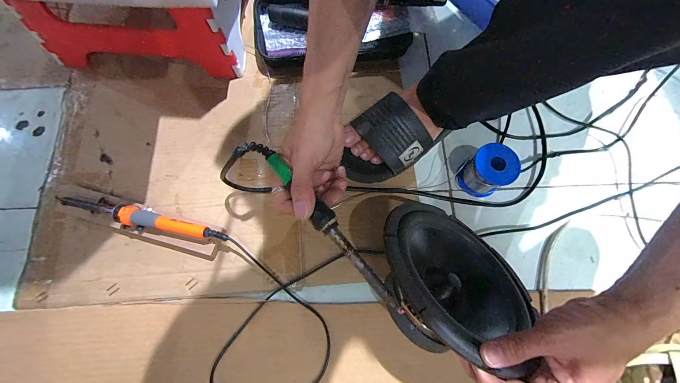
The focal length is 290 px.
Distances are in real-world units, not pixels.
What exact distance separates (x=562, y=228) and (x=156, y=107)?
68.3 cm

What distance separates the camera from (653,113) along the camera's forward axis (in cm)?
55.7

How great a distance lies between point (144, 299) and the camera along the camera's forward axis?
39.9 cm

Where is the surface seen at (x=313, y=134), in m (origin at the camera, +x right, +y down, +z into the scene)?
(-0.028, -0.062, 0.315)

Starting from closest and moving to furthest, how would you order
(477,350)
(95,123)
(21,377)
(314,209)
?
1. (477,350)
2. (314,209)
3. (21,377)
4. (95,123)

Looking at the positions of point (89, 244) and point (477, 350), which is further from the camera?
point (89, 244)

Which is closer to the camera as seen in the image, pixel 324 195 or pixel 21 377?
pixel 324 195

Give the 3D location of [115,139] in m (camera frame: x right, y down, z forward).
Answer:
(-0.363, -0.084, 0.471)

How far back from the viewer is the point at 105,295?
399 mm

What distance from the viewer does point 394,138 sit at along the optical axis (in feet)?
1.387

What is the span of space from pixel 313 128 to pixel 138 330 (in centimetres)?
35.3

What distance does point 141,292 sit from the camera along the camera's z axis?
0.401 metres

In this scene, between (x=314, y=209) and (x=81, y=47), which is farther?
(x=81, y=47)

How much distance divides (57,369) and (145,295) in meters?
0.131

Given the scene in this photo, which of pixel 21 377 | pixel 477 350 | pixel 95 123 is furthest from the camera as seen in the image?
pixel 95 123

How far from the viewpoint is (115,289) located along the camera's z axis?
0.402m

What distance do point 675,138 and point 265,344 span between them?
0.771 meters

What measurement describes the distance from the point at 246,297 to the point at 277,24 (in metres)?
0.453

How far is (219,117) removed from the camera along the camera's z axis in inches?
19.33

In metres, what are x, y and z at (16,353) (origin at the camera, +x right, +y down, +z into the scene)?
(-0.421, 0.211, 0.380)

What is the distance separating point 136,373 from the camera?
1.220 feet

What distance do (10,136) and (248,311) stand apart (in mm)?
478

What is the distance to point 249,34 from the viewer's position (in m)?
0.556
